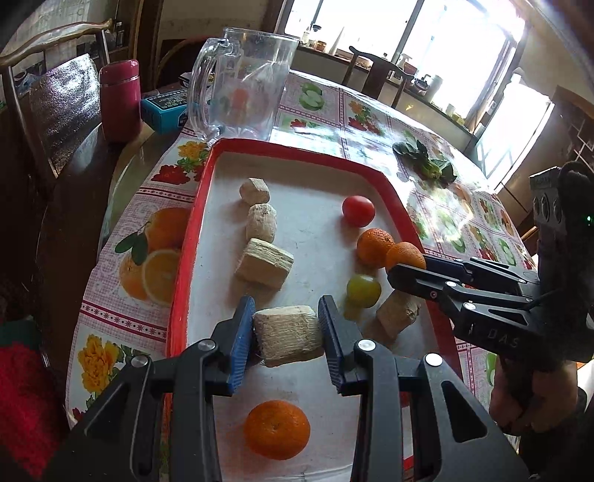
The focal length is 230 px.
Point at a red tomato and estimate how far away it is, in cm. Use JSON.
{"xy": [358, 210], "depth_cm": 21.1}
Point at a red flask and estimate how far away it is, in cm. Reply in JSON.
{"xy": [121, 100], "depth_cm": 21.6}
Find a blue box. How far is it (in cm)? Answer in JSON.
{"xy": [165, 108], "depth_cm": 23.3}
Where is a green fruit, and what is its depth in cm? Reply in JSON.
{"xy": [364, 290], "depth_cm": 16.2}
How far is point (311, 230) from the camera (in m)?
0.209
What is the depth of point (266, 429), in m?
0.084
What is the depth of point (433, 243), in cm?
26.0
